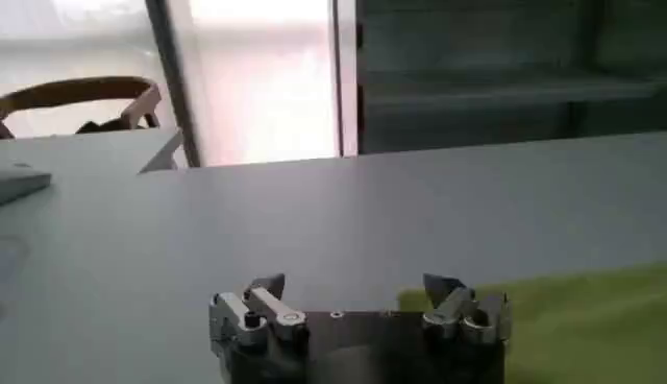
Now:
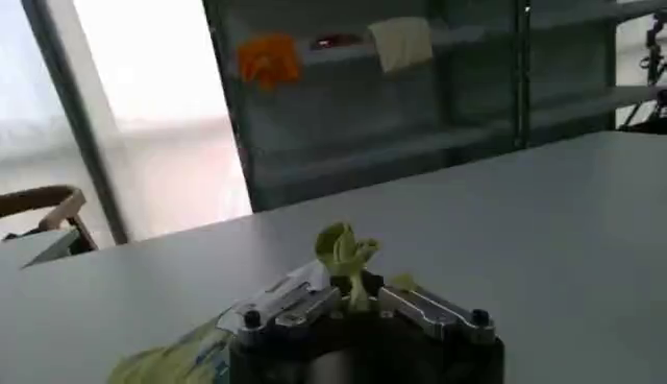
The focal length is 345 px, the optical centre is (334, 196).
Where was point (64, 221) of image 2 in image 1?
[142, 117]
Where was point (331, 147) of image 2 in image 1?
[441, 77]
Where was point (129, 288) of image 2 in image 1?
[303, 236]
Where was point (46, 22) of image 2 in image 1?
out of view
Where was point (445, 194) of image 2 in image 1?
out of view
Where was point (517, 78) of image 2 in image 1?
out of view
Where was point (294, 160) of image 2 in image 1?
[398, 86]
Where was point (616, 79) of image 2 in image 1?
out of view
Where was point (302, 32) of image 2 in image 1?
out of view
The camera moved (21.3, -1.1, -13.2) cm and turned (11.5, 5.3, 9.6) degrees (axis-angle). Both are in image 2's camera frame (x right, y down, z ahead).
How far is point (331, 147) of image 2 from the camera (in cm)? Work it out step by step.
In image 1: (441, 77)
Lens distortion: small
Without the rotation = (441, 77) rotated by (-11.5, -5.3, -9.6) degrees = (388, 140)
Shift in x = 388 - 331 = 57 px
Pixels from centre = 388 - 334 = 54 px
Depth = (focal length * move right - pixels from centre * move ahead) / shift = (345 * 21.3 - 54 * (-13.2)) / 57 = (7348.5 - (-712.8)) / 57 = 8061.3 / 57 = 141.4 cm
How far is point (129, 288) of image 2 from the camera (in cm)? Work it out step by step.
In image 1: (303, 236)
Lens distortion: small
Without the rotation = (303, 236) rotated by (-11.5, -5.3, -9.6) degrees = (282, 317)
Shift in x = 282 - 129 = 153 px
Pixels from centre = 282 - 334 = -52 px
Depth = (focal length * move right - pixels from centre * move ahead) / shift = (345 * 21.3 - (-52) * (-13.2)) / 153 = (7348.5 - 686.4) / 153 = 6662.1 / 153 = 43.5 cm
